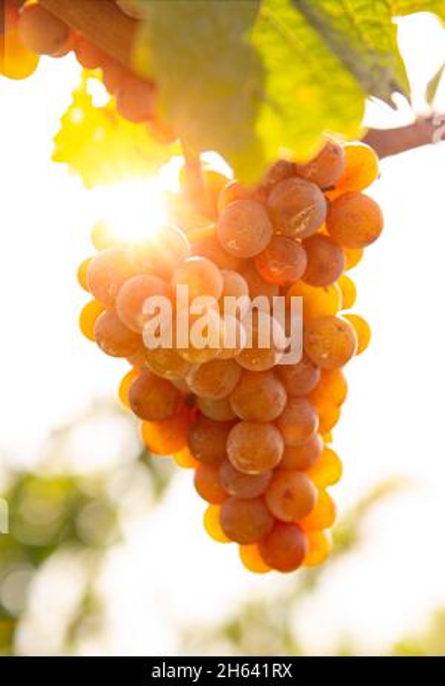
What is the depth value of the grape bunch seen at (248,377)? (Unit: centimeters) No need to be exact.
Roughly 47 centimetres

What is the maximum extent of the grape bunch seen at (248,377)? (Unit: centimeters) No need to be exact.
Roughly 12 centimetres

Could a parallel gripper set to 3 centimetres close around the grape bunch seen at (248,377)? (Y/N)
N

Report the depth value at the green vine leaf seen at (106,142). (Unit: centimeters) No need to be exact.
Roughly 49 centimetres

